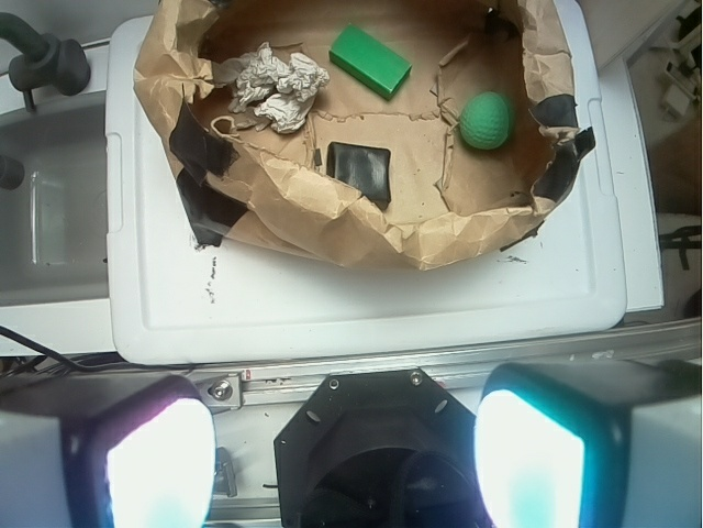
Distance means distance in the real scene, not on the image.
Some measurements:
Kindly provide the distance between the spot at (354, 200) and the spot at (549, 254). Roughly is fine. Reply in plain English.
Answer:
Roughly 20 centimeters.
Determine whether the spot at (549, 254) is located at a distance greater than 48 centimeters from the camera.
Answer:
No.
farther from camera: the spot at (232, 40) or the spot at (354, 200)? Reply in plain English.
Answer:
The spot at (232, 40) is the farther one.
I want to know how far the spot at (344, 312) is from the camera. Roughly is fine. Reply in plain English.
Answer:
Looks like 29 centimeters.
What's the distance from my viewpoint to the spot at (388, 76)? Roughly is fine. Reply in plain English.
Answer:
That's 27 centimeters.
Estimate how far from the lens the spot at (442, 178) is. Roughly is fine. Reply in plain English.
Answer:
I'd say 27 centimeters.
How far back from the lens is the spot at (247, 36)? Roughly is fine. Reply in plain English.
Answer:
Roughly 28 centimeters from the viewpoint.
